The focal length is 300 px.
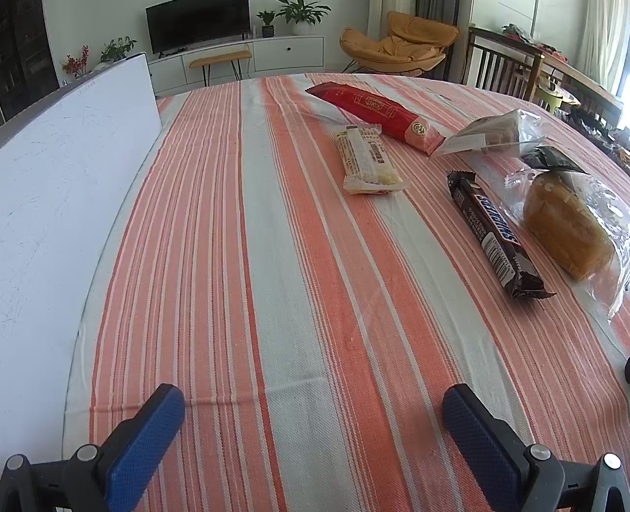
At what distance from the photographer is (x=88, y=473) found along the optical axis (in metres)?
0.044

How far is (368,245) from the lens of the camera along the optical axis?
0.165 metres

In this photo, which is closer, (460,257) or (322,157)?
(460,257)

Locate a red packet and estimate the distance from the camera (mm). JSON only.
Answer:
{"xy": [374, 108], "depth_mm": 257}

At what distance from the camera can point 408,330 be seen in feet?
0.421

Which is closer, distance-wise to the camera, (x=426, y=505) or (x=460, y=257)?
(x=426, y=505)

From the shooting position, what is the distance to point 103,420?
0.309 feet

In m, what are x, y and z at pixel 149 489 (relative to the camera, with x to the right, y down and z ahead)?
(-0.064, 0.085, 0.077)

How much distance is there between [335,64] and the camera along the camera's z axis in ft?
7.691

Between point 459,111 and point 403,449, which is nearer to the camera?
point 403,449

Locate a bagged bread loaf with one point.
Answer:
(569, 229)

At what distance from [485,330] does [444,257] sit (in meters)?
0.049

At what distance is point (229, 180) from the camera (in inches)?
8.36

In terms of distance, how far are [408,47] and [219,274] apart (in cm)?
217.1

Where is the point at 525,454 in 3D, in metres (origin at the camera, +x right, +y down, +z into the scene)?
(0.058, 0.051, 0.054)

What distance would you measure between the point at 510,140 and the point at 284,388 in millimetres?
237

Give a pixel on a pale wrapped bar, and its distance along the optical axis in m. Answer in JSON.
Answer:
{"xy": [369, 160], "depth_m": 0.201}

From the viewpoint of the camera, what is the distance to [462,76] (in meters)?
1.907

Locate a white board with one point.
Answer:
(21, 217)

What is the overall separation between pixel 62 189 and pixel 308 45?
272.2 centimetres

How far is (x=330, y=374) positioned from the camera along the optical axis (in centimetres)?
11.4

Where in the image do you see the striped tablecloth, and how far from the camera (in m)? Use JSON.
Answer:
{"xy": [258, 281], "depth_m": 0.147}
